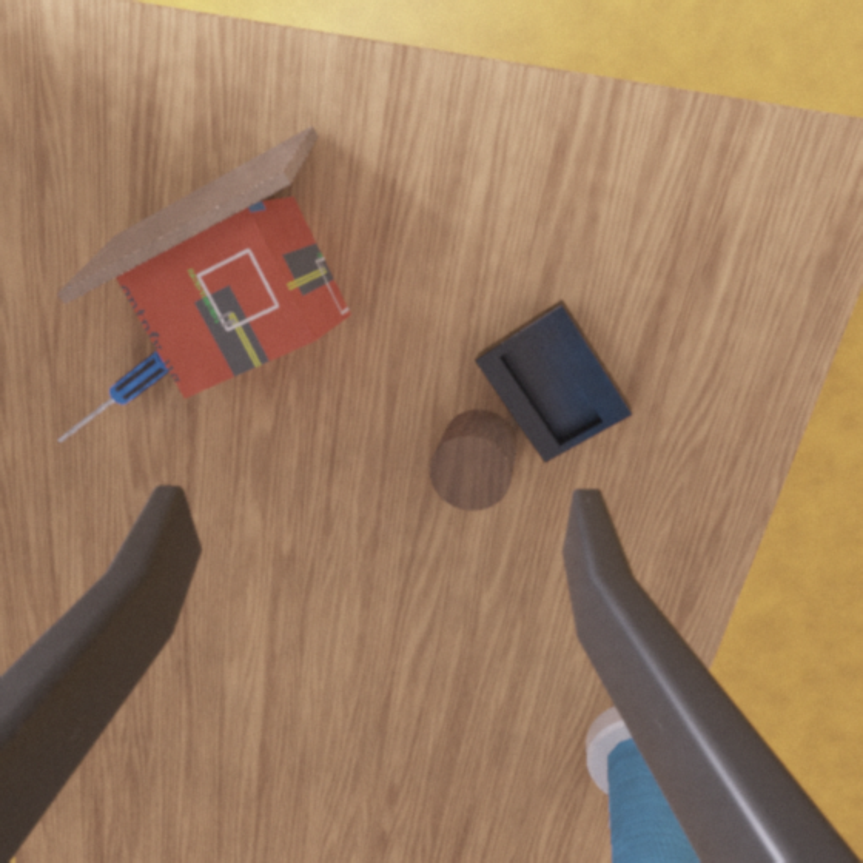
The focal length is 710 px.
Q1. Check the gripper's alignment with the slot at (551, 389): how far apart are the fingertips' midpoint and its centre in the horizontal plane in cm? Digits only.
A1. 8

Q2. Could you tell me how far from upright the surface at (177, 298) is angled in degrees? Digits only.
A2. 90

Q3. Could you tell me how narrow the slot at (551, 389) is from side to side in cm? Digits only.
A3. 3

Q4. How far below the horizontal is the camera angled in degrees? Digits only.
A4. 66

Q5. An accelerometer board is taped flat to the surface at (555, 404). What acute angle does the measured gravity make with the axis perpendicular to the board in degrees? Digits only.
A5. 0

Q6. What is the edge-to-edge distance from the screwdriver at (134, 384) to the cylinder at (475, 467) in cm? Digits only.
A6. 20

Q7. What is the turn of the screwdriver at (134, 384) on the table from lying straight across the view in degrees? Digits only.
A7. 35

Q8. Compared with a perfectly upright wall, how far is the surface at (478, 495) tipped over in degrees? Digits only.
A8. 90

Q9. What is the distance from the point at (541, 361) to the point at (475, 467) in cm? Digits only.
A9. 8

